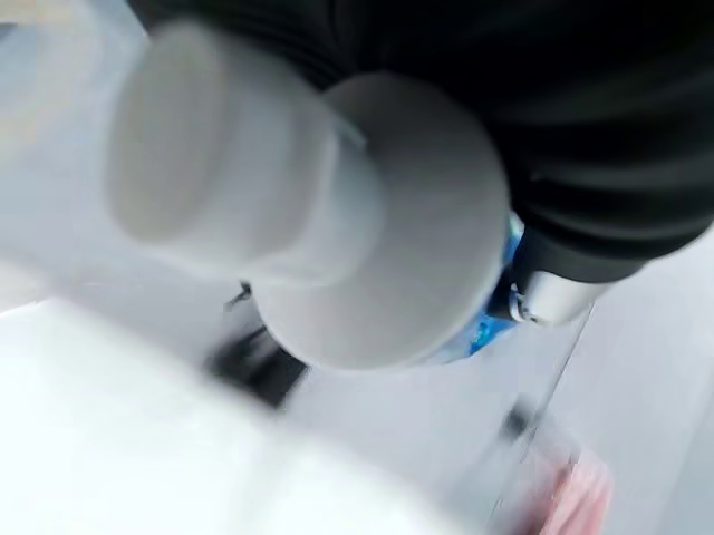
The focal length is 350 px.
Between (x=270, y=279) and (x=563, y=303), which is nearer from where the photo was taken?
(x=270, y=279)

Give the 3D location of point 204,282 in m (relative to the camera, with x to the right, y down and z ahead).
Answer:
(-0.192, -0.007, 0.422)

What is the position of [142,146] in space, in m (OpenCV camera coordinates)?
(-0.026, -0.017, 0.041)

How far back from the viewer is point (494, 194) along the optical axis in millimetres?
56

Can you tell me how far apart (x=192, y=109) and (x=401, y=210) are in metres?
0.032

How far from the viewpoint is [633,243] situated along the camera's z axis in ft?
0.220

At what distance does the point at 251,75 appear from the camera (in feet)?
0.116

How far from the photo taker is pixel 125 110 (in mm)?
43

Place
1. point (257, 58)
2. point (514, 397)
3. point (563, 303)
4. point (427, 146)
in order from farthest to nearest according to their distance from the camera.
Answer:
point (514, 397), point (563, 303), point (427, 146), point (257, 58)

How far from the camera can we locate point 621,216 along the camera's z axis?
0.197 feet

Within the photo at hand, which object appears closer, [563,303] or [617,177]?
[617,177]

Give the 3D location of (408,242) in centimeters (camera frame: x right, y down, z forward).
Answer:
(0.7, -0.7, 5.6)

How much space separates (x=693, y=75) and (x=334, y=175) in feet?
0.133

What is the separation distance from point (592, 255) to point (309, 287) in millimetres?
62

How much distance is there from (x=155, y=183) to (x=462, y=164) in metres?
0.043

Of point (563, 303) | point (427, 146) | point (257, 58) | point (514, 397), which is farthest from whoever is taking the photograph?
point (514, 397)

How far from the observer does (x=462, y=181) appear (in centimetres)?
5.6

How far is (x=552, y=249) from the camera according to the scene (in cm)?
8.9

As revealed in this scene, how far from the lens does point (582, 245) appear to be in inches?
2.88

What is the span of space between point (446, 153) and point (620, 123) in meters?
0.023

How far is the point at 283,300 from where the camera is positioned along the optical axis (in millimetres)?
64

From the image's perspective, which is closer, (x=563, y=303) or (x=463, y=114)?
(x=463, y=114)
